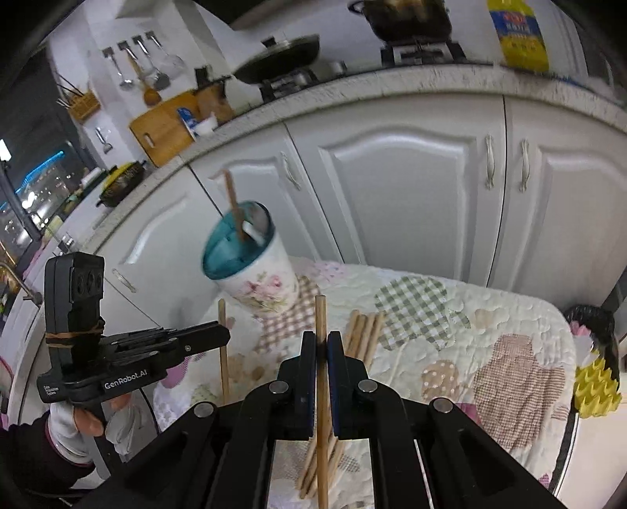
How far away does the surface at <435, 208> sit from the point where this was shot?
462 millimetres
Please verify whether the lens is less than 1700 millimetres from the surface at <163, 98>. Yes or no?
yes
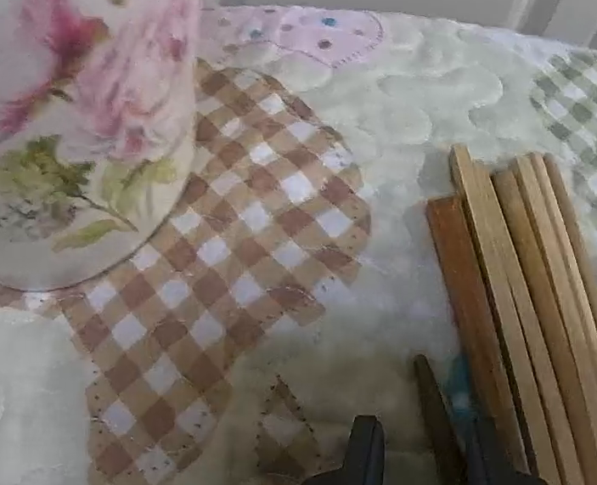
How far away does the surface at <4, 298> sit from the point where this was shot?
145 millimetres
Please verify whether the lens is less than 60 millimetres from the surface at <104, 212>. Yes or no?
no
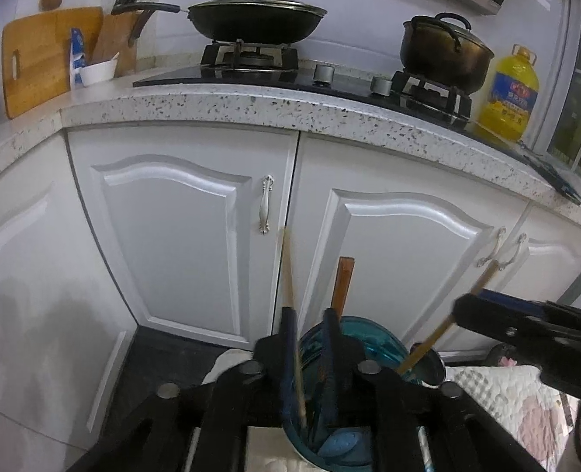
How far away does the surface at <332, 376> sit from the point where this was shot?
73 millimetres
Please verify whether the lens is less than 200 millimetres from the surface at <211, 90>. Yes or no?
no
